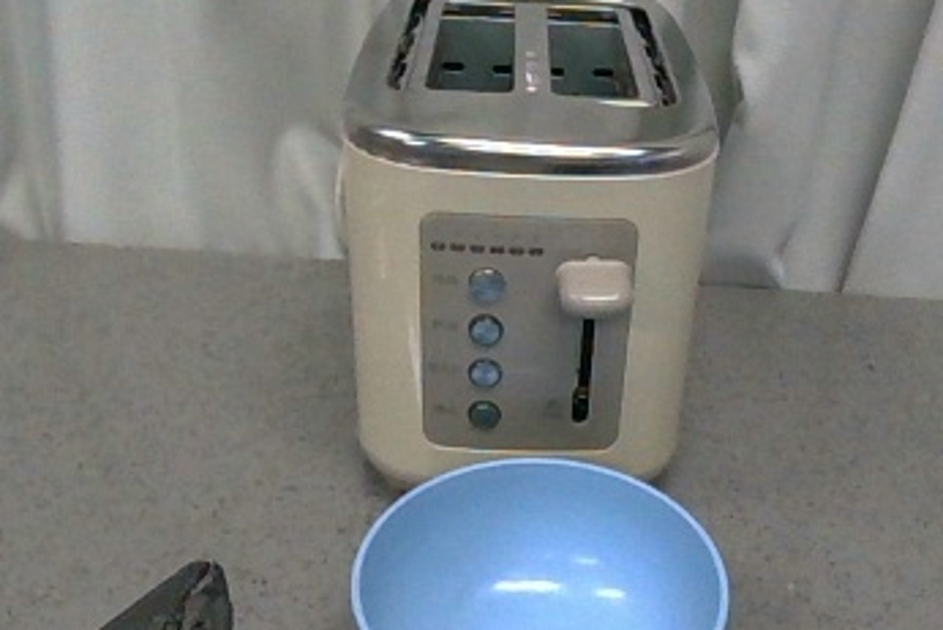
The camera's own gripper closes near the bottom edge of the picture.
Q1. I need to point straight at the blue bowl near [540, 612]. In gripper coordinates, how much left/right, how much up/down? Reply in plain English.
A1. It's 0.021 m left and 0.232 m down in the gripper's frame.

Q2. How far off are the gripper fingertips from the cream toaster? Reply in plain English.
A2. The cream toaster is 0.332 m away.

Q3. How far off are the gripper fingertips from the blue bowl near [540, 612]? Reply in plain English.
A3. The blue bowl is 0.355 m away.

